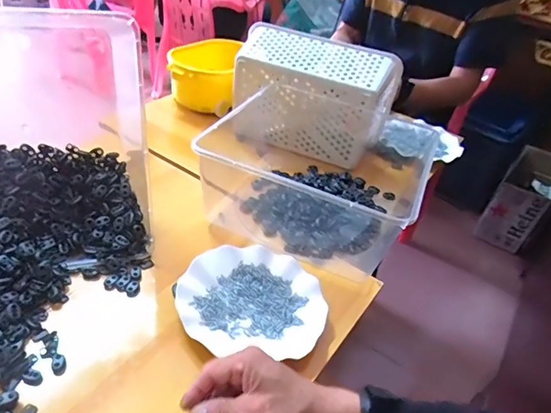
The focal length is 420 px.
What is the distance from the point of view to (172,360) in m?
0.464

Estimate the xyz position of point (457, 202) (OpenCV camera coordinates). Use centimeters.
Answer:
(74.1, -1.0, 182.1)

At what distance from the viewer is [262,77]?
0.806 metres

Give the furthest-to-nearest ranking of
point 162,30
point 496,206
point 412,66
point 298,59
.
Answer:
point 162,30, point 496,206, point 412,66, point 298,59

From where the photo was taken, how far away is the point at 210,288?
54.3cm

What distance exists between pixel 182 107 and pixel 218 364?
708 mm

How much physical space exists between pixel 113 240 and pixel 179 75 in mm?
469

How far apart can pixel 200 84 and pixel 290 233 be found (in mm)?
424

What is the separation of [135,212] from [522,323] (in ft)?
3.153

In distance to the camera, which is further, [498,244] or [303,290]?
[498,244]

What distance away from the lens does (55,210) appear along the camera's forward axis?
56.2 centimetres

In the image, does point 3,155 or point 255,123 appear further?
point 255,123

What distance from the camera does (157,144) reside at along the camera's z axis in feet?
2.854

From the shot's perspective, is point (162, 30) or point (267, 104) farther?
point (162, 30)

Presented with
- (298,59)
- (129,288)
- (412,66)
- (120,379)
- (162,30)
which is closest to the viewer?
(120,379)

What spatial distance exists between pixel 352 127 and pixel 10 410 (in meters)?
0.674

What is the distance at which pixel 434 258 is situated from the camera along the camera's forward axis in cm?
145.6

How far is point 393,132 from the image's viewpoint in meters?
0.967

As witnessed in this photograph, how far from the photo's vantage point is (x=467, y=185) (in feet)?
5.888

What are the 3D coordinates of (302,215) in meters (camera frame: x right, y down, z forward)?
(0.041, 0.015, 0.694)

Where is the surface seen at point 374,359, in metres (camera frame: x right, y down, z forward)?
(0.268, 0.419, 1.157)

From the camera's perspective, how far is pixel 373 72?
77.7 centimetres

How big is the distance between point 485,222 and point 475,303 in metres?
0.343
